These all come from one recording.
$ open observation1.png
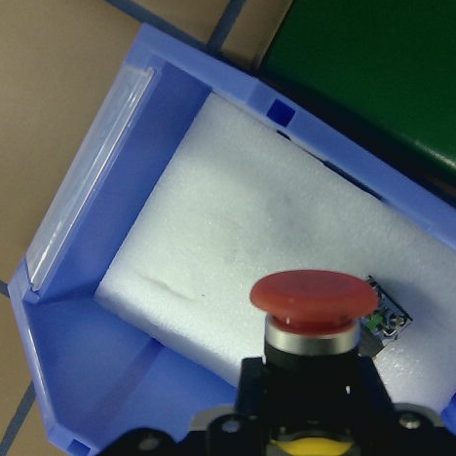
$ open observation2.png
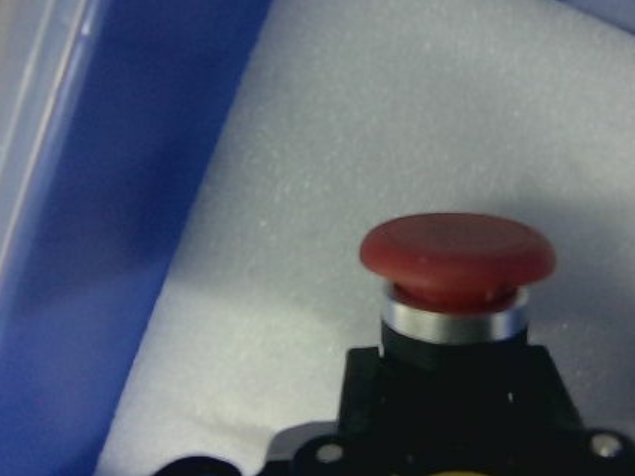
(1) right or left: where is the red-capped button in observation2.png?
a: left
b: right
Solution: b
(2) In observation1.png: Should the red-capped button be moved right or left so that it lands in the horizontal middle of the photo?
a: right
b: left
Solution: b
